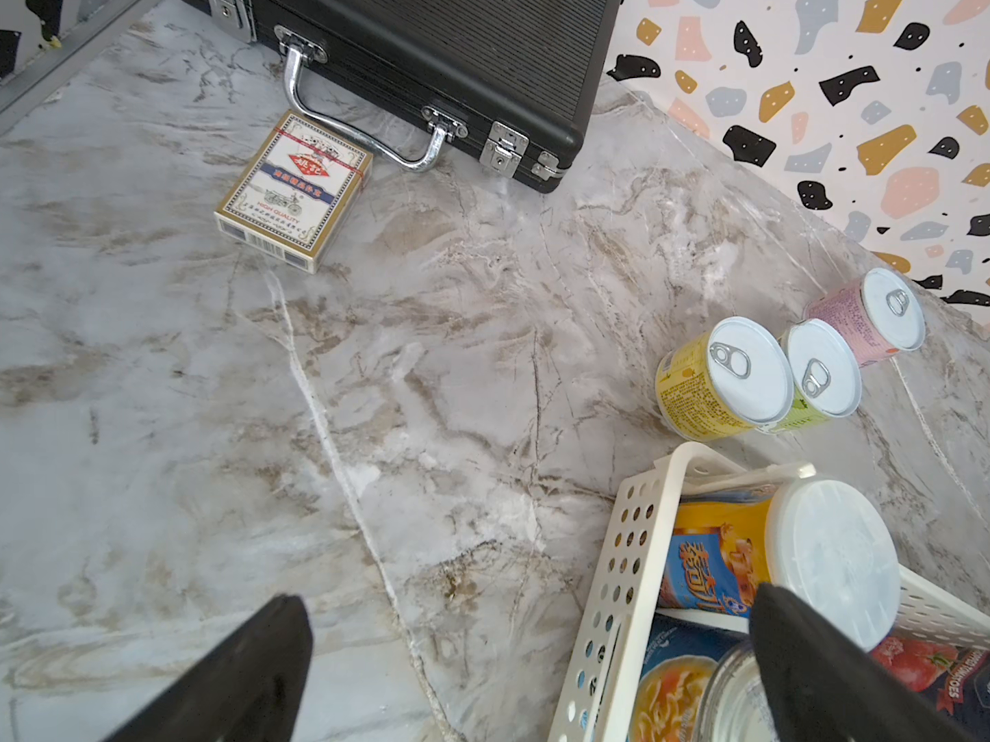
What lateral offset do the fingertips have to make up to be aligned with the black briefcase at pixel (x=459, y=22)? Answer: left: 5.0 cm
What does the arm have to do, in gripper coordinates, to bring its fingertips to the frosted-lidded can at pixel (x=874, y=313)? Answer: right: 29.8 cm, down: 6.3 cm, forward: 30.8 cm
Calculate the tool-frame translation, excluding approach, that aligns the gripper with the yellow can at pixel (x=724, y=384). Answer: right: 13.0 cm, down: 7.0 cm
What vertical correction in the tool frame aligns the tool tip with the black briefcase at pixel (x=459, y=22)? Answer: up: 13.7 cm
